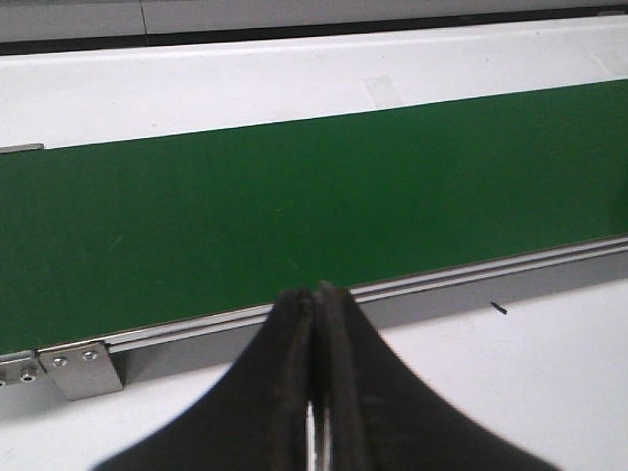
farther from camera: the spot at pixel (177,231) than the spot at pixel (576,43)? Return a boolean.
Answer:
False
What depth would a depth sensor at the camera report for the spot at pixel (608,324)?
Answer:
Approximately 41.8 cm
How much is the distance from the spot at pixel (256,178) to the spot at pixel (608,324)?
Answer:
Approximately 28.2 cm
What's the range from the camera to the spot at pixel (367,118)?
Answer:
Approximately 42.4 cm
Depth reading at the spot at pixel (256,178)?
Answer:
Approximately 38.0 cm
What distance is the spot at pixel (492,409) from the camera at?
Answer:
Approximately 37.3 cm
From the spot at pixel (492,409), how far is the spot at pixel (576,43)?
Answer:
Approximately 46.0 cm
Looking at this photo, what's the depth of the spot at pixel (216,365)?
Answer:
Approximately 37.5 cm
